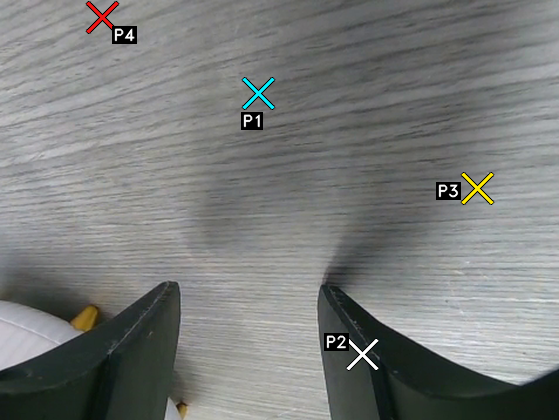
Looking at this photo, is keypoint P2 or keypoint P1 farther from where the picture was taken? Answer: keypoint P1
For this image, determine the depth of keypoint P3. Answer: approx. 11.0 cm
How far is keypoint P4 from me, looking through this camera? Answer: approx. 11.0 cm
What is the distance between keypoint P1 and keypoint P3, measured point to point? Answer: approx. 5.6 cm
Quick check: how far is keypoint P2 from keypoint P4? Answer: approx. 9.7 cm
